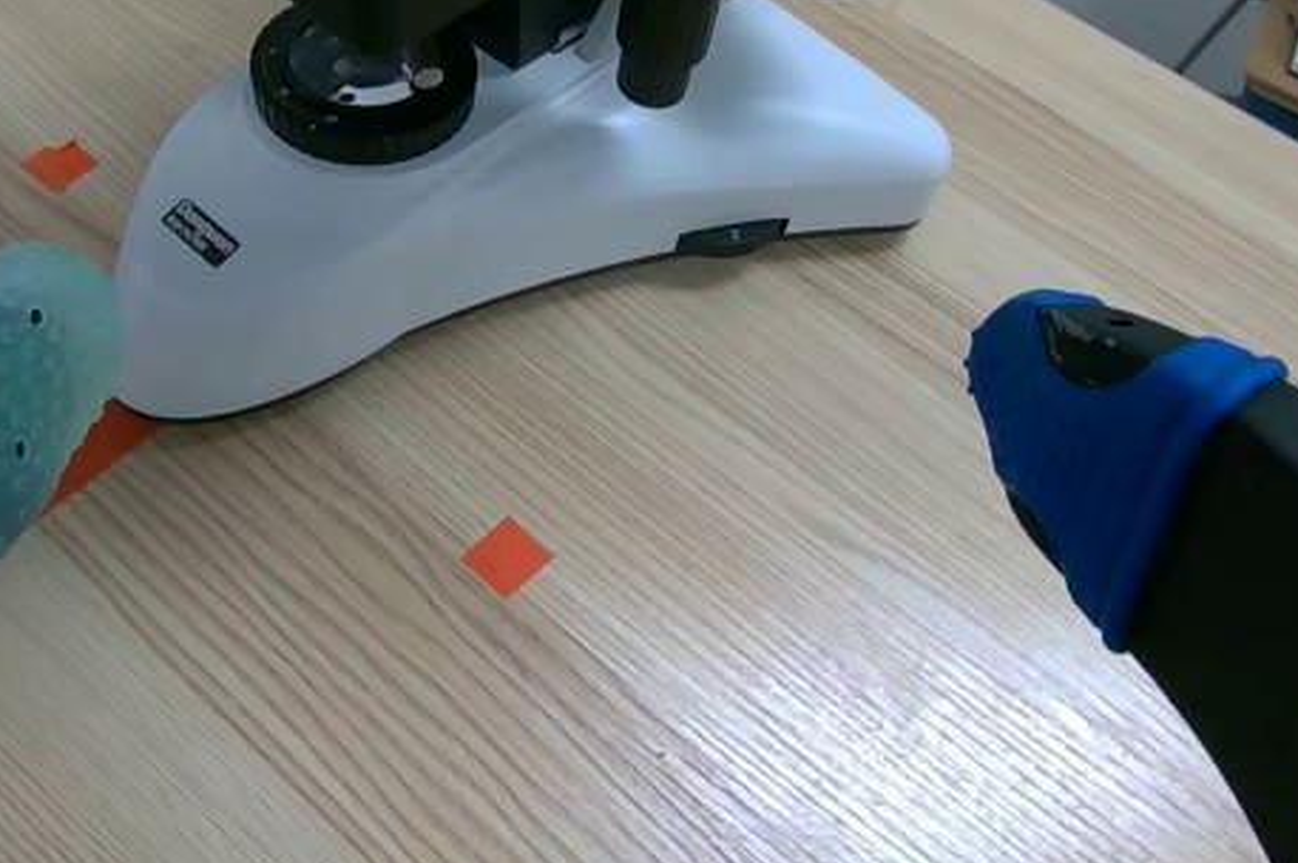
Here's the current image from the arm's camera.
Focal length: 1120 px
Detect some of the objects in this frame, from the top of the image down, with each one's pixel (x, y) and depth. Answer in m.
orange tape square: [58, 168]; 0.388 m
orange tape square: [117, 430]; 0.333 m
orange tape square: [506, 557]; 0.329 m

